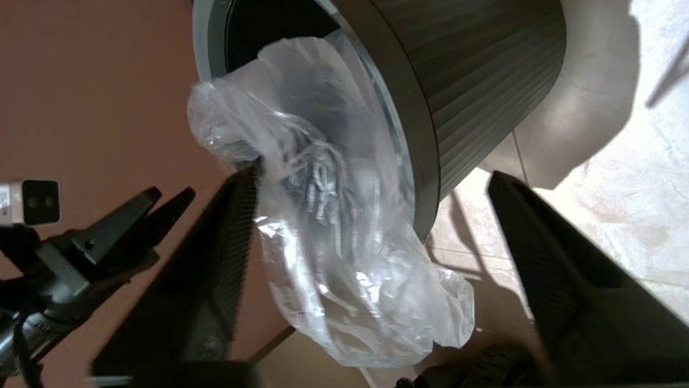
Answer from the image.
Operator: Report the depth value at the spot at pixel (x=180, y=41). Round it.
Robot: Its depth is about 82 cm.
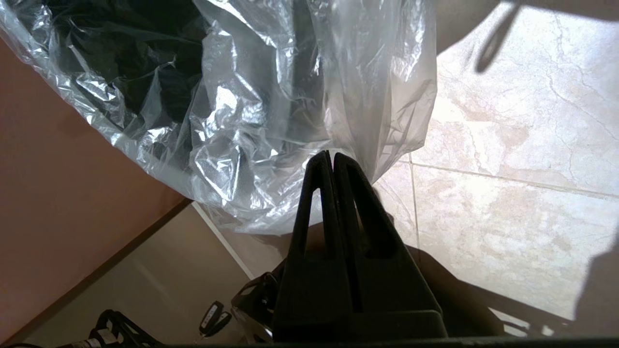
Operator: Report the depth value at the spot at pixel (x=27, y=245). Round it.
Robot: Its depth is about 63 cm.
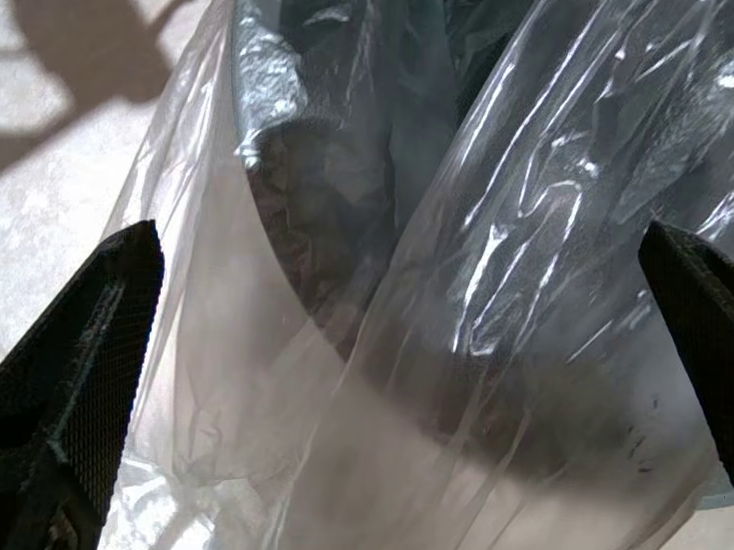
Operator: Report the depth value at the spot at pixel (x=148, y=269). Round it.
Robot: Its depth is about 11 cm.
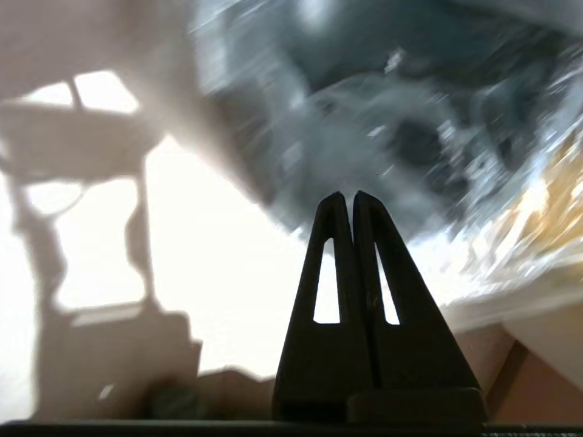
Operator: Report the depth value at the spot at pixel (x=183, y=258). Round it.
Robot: Its depth is about 51 cm.
